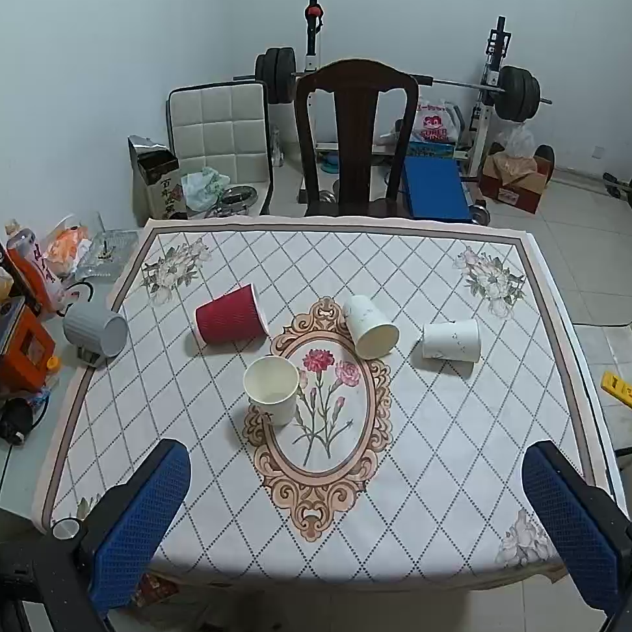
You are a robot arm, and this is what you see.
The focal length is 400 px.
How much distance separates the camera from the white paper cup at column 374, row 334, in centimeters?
Roughly 60.7cm.
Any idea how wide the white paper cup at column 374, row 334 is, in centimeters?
I'd estimate 6.1cm.
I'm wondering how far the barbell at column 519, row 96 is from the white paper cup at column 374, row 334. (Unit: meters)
approx 1.872m
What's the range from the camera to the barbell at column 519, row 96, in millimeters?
1736mm.
